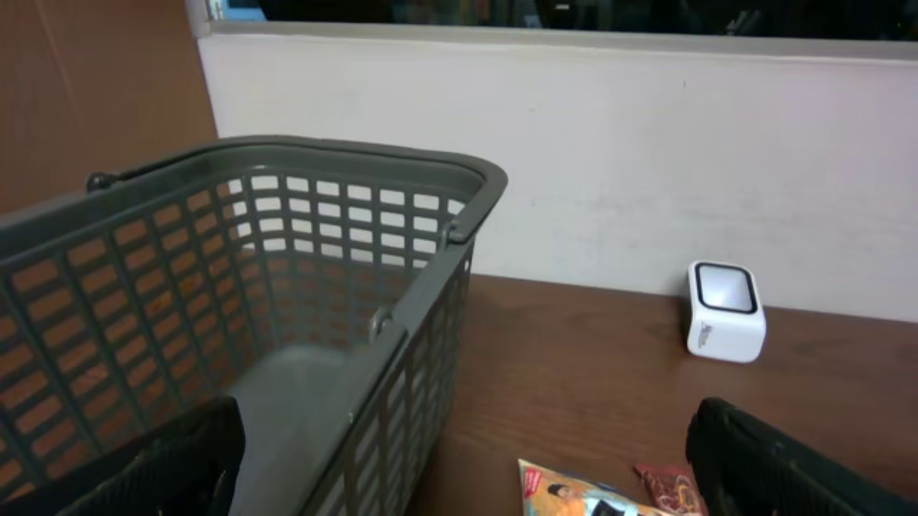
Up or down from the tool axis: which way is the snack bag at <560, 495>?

down

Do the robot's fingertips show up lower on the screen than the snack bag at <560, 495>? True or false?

false

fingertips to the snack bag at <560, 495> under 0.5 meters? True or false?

true

